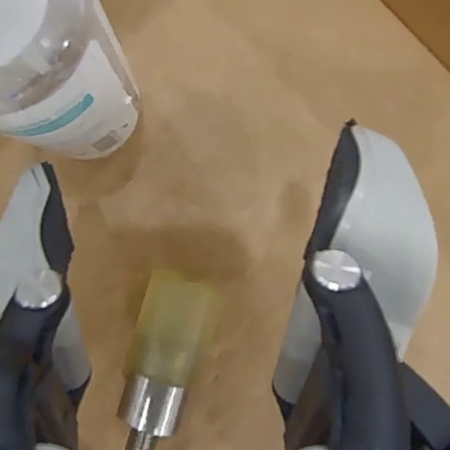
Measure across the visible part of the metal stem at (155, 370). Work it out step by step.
Physical size ~ 2.1 cm
Edge pixels: (128, 363), (191, 381)
Apparent size = sqrt((191 - 128)**2 + (381 - 363)**2) = 66 px
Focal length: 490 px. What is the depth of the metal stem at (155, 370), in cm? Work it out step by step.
Depth = focal length * physical size / apparent size = 490 * 2.1 / 66 = 15.6 cm
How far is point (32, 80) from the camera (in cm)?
8.5
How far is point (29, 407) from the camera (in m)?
0.069
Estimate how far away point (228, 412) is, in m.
0.165
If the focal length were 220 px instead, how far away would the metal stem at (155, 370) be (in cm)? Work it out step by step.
Depth = focal length * physical size / apparent size = 220 * 2.1 / 66 = 7.0 cm
